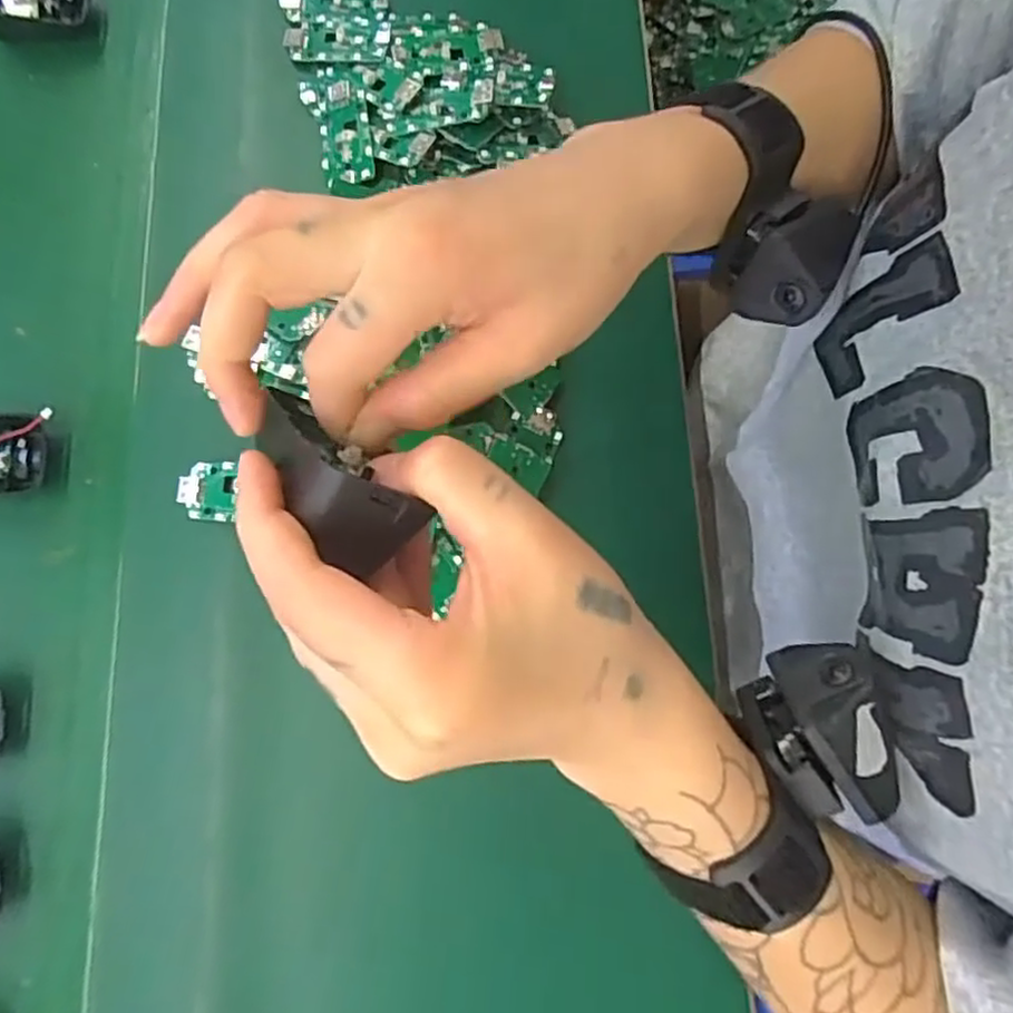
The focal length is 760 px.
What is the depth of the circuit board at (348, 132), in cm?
44.1
